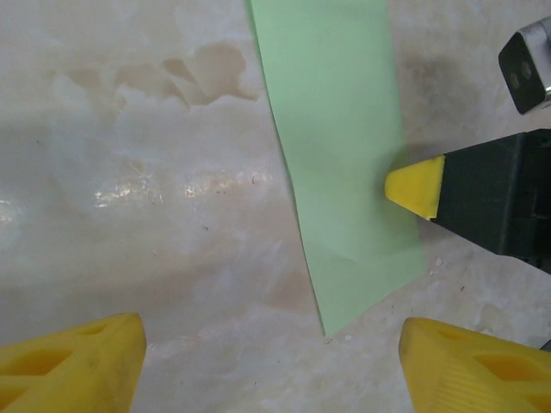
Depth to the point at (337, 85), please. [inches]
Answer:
roughly 7.7 inches
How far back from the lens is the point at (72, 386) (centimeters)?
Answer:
roughly 6.2 centimeters
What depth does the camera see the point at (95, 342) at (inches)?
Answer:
roughly 2.9 inches
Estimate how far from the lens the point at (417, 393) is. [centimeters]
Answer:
roughly 8.5 centimeters
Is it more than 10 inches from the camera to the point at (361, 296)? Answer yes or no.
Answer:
no
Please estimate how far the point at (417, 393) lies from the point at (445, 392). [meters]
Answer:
roughly 0.016 meters
